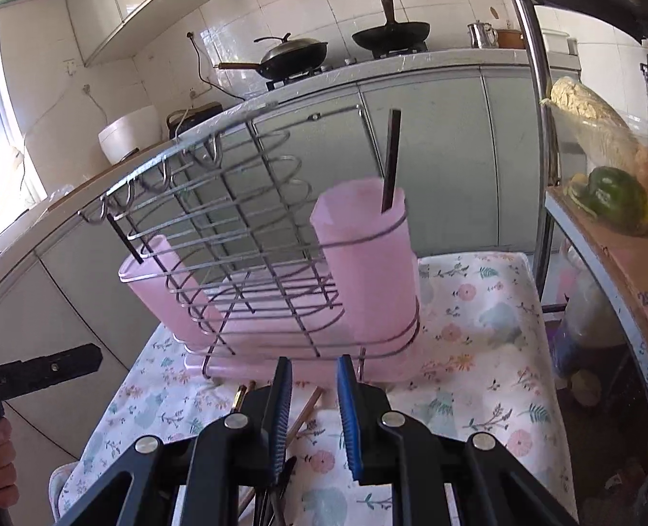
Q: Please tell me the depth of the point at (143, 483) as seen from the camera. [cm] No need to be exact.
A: Looks like 4 cm.
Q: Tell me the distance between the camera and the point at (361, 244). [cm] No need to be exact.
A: It's 17 cm away.
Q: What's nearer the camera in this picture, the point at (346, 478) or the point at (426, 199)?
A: The point at (346, 478), it seems.
